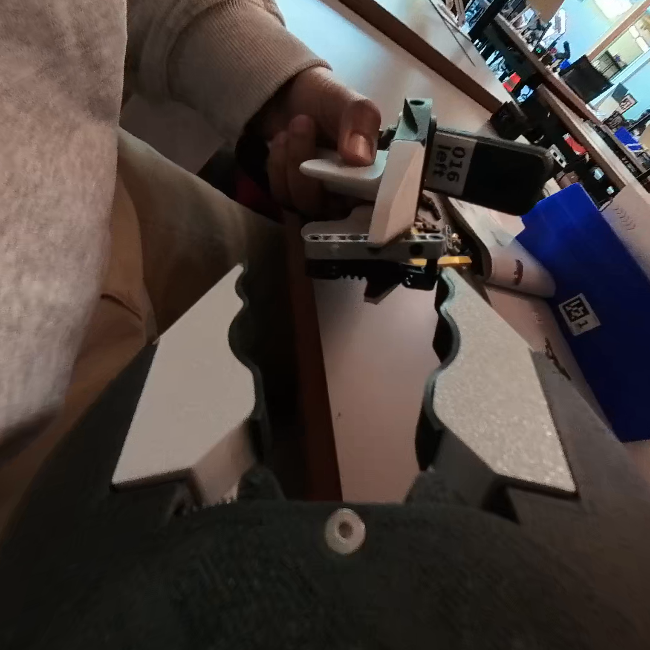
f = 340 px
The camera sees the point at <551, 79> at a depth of 1.956 m.
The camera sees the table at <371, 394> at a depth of 0.213 m.
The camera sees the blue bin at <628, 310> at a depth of 0.328 m.
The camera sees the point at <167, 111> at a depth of 0.626 m.
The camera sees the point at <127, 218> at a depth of 0.208 m.
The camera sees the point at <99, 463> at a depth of 0.068 m.
